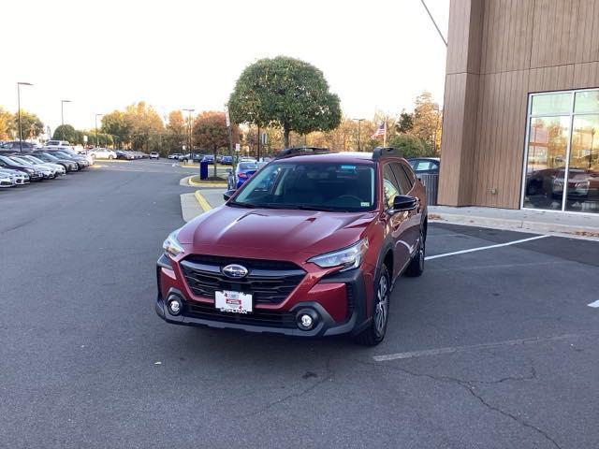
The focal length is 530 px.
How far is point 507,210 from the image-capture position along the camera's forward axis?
15.0 metres

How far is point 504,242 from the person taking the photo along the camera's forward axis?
1067 cm

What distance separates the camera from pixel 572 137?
13906 mm

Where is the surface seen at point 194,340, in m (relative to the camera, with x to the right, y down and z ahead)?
(-0.97, 1.07, 4.92)

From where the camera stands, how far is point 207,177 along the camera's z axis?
3212 cm

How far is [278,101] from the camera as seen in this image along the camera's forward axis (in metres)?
22.6

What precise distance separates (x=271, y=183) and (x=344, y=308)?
2116 millimetres

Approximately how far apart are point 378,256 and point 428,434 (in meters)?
1.64

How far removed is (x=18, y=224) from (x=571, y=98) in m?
14.0

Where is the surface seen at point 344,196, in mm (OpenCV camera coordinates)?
(460, -280, 5422)

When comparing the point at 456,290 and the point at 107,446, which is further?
the point at 456,290

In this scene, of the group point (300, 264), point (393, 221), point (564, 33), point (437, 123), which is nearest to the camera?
point (300, 264)

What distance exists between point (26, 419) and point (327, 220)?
8.93 ft

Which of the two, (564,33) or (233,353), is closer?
(233,353)

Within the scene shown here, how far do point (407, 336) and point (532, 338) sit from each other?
3.96 ft

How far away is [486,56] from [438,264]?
914 cm

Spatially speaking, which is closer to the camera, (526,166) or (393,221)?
(393,221)

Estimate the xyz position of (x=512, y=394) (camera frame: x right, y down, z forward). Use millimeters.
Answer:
(1568, 1251, 3938)

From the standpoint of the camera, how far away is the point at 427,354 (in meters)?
4.71

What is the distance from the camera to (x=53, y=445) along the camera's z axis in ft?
10.4

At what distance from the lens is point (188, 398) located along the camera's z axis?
150 inches

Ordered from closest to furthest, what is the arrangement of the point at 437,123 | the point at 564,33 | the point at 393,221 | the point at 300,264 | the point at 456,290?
the point at 300,264
the point at 393,221
the point at 456,290
the point at 564,33
the point at 437,123

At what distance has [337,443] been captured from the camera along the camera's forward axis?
3.24 metres
